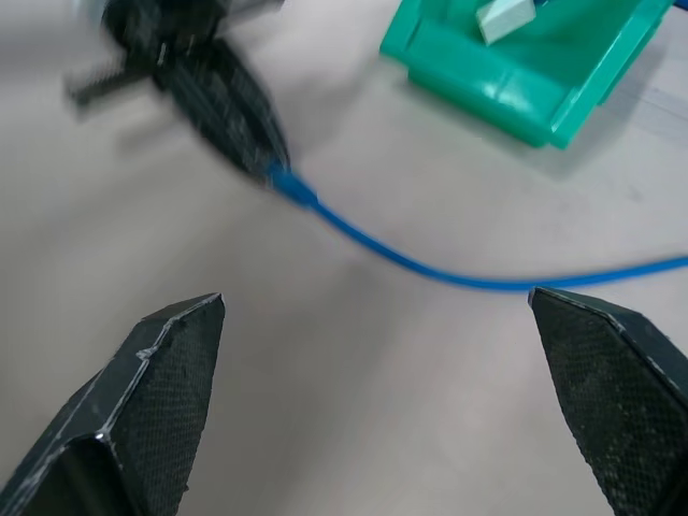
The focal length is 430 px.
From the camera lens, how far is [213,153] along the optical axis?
0.710ft

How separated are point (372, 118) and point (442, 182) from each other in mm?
59

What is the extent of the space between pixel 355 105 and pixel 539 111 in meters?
0.102

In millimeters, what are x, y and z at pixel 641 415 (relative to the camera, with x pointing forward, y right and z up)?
(65, 47, -24)

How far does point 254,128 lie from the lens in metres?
0.199

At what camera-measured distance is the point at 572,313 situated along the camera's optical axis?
84mm

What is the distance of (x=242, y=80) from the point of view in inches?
7.92

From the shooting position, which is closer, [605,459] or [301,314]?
[605,459]

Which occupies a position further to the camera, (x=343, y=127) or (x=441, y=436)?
(x=343, y=127)

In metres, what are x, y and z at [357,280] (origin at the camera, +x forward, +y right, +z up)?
(0.186, 0.008, -0.010)

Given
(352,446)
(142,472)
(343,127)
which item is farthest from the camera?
(343,127)

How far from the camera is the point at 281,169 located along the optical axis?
0.205 meters

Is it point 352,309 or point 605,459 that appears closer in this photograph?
point 605,459

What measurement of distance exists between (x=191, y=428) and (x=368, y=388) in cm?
8.9

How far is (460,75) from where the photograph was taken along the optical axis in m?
0.240

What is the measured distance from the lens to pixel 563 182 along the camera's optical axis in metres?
0.227

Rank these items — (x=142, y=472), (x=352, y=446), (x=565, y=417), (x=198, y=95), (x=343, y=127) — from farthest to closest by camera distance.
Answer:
(x=343, y=127) → (x=198, y=95) → (x=352, y=446) → (x=565, y=417) → (x=142, y=472)

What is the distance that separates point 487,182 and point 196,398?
189 mm

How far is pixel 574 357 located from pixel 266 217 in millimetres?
145

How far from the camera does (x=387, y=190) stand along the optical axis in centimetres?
21.5

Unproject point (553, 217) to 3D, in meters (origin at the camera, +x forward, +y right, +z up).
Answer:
(0.213, 0.109, 0.020)

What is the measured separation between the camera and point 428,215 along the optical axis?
0.209 m
